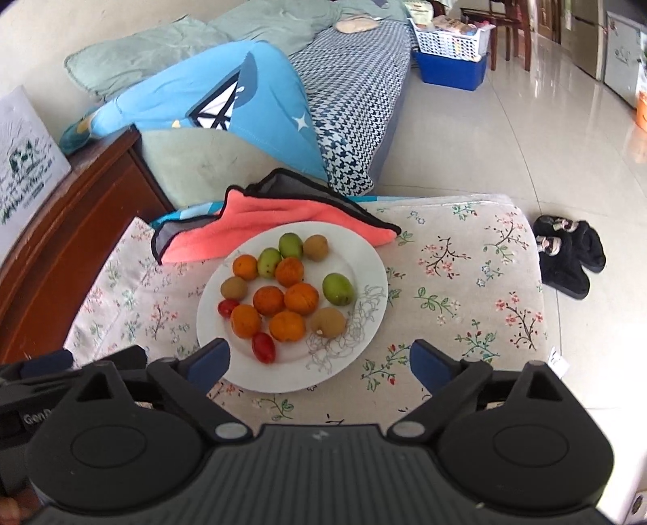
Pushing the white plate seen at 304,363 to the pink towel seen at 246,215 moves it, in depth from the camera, farther
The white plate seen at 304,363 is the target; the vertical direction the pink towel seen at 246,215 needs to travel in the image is down.
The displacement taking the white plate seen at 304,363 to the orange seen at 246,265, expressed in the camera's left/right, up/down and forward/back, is 2.6 inches to the left, 3.4 inches up and 2.7 inches forward.
